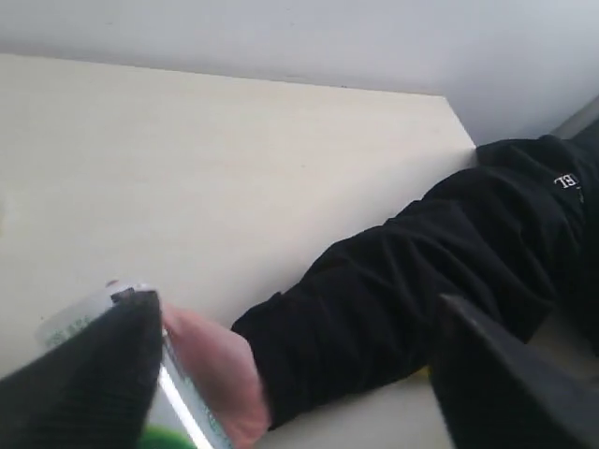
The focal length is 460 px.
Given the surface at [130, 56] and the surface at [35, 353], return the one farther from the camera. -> The surface at [130, 56].
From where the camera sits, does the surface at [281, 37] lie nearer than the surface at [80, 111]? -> Nope.
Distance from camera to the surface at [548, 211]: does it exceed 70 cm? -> Nope.
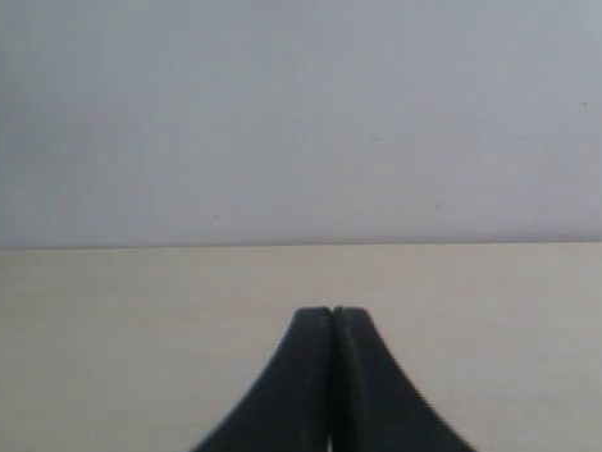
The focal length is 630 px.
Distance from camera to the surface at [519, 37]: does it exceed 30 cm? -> Yep.
